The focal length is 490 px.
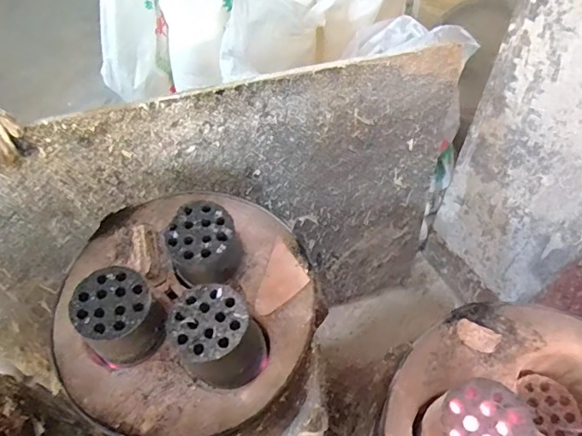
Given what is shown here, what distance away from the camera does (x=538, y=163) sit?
944 millimetres

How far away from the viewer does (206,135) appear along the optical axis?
0.890m

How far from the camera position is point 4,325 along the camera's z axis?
4.032ft

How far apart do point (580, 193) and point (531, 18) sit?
0.327 meters

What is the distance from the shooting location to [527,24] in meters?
0.806

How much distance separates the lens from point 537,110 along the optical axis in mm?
876

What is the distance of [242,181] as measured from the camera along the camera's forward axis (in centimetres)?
101.2

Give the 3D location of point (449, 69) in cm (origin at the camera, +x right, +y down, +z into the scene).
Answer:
(29.2, -27.3, 89.3)

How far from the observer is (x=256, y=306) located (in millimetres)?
683

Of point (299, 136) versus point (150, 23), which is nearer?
point (299, 136)

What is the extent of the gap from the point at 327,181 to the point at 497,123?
0.366 meters

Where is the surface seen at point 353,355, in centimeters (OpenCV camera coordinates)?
(19.6, 43.4, 153.6)

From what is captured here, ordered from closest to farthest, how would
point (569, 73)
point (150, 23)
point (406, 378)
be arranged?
point (406, 378)
point (569, 73)
point (150, 23)

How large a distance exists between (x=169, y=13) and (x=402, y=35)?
2.696 ft

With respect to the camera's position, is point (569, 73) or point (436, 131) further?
point (436, 131)

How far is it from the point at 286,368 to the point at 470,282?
0.927 meters

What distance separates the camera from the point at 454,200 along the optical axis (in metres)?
1.278

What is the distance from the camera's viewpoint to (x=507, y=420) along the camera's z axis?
0.526m

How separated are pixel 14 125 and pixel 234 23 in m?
0.683

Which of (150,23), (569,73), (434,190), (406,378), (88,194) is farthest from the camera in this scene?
(150,23)

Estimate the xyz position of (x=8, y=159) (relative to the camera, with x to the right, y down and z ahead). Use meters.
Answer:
(-0.477, -0.099, 0.819)

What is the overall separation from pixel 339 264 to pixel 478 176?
0.434m

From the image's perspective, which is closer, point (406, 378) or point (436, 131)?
point (406, 378)
